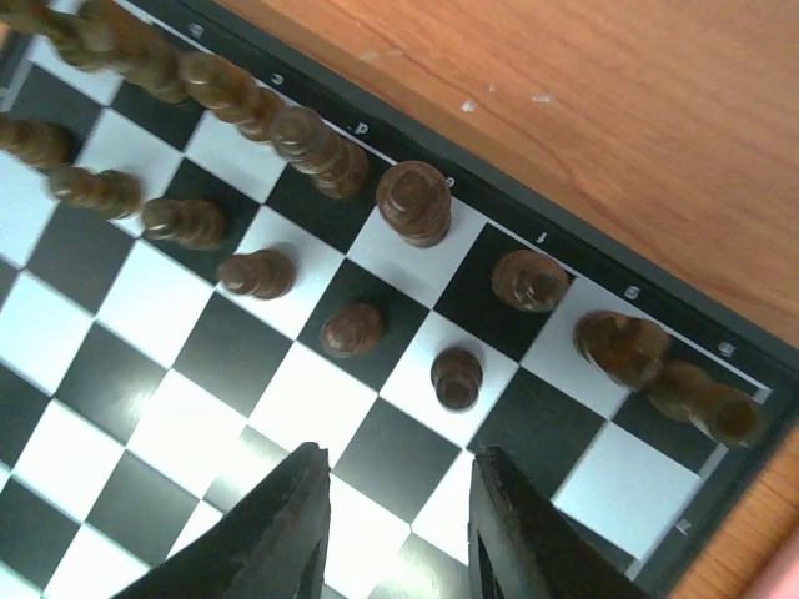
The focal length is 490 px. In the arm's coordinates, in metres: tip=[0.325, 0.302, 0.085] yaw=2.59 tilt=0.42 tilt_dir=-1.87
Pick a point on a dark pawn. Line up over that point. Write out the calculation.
Dark pawn: at (265, 273)
Spot straight below the gripper: (427, 399)
Error right in the image: about -0.044 m
Error up in the image: about 0.039 m
Image right, in the arm's axes = (cos(yaw), sin(yaw)) = (cos(2.59), sin(2.59)) = (-0.852, 0.524)
Image up, in the arm's axes = (-sin(yaw), cos(yaw)) = (-0.524, -0.852)
Move = error right * image right + error up * image up = -0.044 * (-0.852, 0.524) + 0.039 * (-0.524, -0.852) = (0.017, -0.056) m
Goal = tip + move = (0.325, 0.302) + (0.017, -0.056) = (0.342, 0.246) m
Distance to move = sqrt(0.017^2 + (-0.056)^2) = 0.059 m
Lined up already (within 0.02 m)? 0.059 >= 0.02, so no
